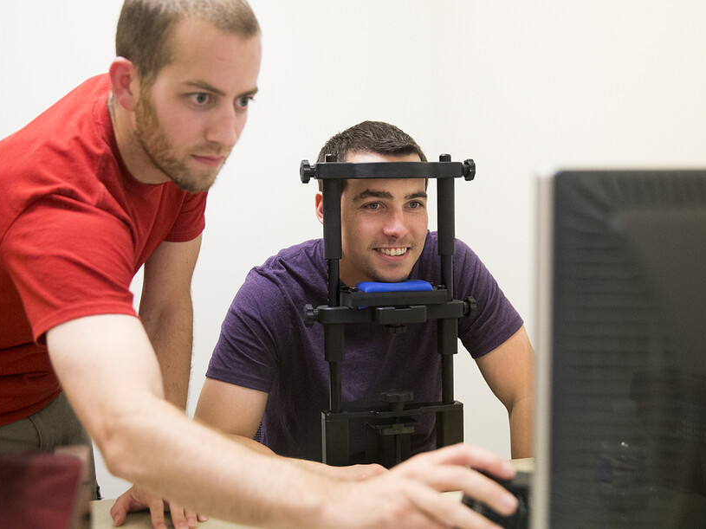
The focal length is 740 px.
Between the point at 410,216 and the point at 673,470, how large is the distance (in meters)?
1.16

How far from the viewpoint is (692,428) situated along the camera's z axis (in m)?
0.54

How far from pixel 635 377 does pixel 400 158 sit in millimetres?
1235

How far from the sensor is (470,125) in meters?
2.74

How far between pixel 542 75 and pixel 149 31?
60.0 inches

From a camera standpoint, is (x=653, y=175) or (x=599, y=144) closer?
(x=653, y=175)

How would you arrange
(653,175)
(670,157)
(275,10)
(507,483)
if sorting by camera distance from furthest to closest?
(275,10) > (670,157) > (507,483) > (653,175)

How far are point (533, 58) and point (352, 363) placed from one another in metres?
1.20

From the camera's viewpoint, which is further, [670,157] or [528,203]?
[528,203]

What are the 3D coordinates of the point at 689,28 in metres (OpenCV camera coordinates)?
(0.75, -0.53, 1.67)

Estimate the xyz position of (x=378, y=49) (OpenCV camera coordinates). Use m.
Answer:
(0.10, -0.85, 2.95)

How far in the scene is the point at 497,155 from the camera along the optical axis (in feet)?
8.33

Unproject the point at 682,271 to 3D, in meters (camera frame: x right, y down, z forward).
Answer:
(0.23, 0.00, 0.53)

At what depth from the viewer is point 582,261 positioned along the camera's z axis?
514mm

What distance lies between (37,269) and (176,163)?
0.30m

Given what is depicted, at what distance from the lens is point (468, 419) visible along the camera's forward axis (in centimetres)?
279

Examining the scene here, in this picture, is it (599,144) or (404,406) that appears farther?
(599,144)

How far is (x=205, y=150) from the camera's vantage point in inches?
42.5

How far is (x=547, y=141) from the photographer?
7.23ft

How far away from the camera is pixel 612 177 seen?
1.70ft

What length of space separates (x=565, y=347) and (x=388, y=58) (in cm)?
260

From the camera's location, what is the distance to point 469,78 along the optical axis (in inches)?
108

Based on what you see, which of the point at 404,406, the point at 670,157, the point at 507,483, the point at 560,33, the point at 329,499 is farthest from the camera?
the point at 560,33
